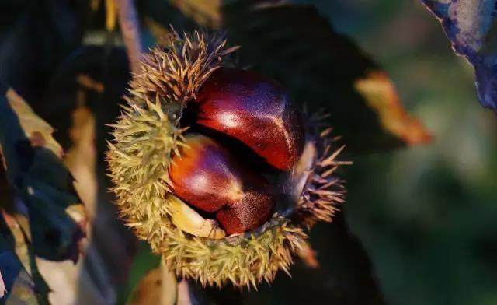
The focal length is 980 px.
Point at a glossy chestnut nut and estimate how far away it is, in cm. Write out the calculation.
Location: (252, 114)
Edges: (206, 81), (301, 150)
Size in the image = √((301 − 206)² + (150 − 81)²) = 117 px
Real size ≈ 3.1 cm
Depth = focal length × real size ÷ size in the image = 980 × 3.1 ÷ 117 = 26.0 cm
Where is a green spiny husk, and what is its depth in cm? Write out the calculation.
Location: (153, 162)
Edges: (141, 64), (234, 285)
Size in the image = √((234 − 141)² + (285 − 64)²) = 240 px
Real size ≈ 6.4 cm
Depth = focal length × real size ÷ size in the image = 980 × 6.4 ÷ 240 = 26.1 cm
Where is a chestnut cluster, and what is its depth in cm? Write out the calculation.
Location: (224, 164)
Edges: (218, 222), (255, 74)
Size in the image = √((255 − 218)² + (222 − 74)²) = 153 px
Real size ≈ 4.0 cm
Depth = focal length × real size ÷ size in the image = 980 × 4.0 ÷ 153 = 25.6 cm
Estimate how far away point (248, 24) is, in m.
0.299
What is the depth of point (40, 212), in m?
0.269
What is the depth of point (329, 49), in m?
0.295
